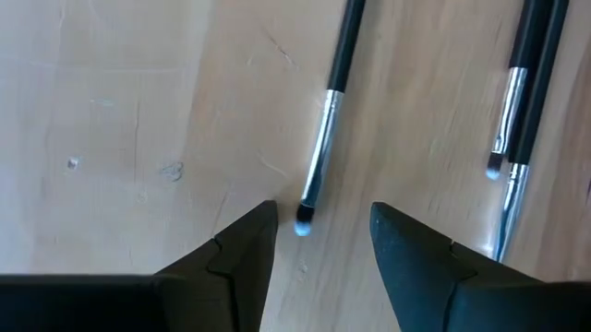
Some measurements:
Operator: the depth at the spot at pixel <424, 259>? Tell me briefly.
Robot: The z-distance from the camera to the spot at pixel <424, 259> is 7 cm.
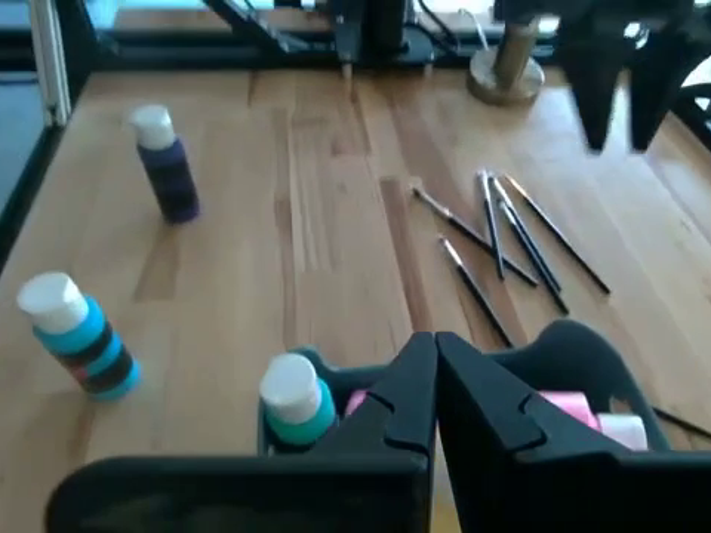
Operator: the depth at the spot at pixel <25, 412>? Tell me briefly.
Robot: The z-distance from the camera to the spot at pixel <25, 412> is 33 cm.
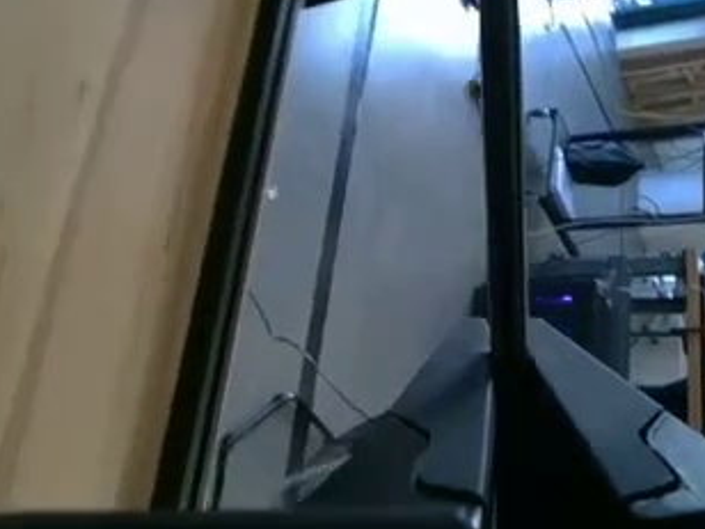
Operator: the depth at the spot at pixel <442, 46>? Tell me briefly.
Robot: The z-distance from the camera to the spot at pixel <442, 46> is 278 cm.
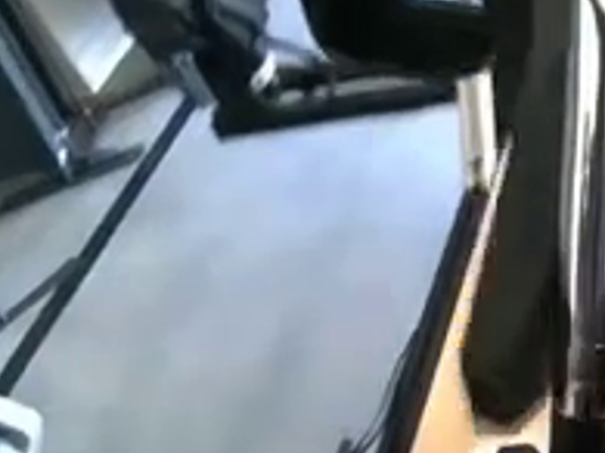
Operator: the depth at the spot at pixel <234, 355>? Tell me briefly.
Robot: The z-distance from the camera to the spot at pixel <234, 355> is 209 cm.
